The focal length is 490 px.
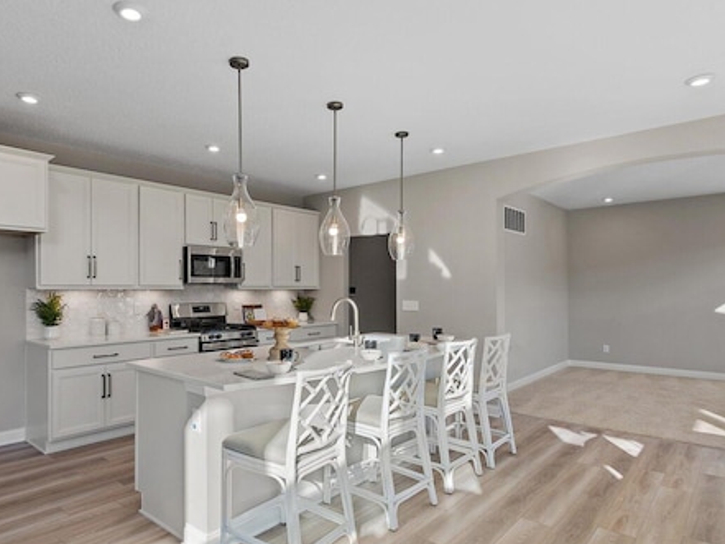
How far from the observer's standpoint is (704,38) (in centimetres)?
296

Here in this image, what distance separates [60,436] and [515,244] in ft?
18.5

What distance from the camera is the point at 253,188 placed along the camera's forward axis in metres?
6.27

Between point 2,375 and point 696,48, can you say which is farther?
point 2,375

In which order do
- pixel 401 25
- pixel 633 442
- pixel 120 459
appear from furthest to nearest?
1. pixel 633 442
2. pixel 120 459
3. pixel 401 25

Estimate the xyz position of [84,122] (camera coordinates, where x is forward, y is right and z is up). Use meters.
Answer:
(3.80, -2.26, 1.21)

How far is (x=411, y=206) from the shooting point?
592 centimetres

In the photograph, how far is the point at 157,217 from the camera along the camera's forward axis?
4.73 m

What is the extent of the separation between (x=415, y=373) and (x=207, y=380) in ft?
4.40

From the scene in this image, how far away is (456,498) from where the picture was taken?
3160 millimetres

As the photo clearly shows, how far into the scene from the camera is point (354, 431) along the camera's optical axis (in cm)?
284

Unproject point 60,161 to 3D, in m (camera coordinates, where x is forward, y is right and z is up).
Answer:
(4.42, -2.89, 1.05)

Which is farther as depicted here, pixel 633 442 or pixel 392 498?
pixel 633 442

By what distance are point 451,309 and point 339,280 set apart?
65.1 inches

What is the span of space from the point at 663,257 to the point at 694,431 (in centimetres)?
399

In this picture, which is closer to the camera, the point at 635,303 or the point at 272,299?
the point at 272,299

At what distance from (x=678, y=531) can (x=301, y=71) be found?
3431 mm

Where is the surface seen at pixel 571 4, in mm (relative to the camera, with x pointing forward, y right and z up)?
(2536, 978, 1274)

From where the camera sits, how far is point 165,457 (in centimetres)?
256

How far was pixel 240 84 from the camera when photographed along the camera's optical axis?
10.6 ft

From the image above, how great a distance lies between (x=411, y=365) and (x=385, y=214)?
3.34 m

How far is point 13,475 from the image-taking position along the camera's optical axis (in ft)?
10.6

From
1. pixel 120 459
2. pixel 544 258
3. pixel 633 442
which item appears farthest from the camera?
pixel 544 258
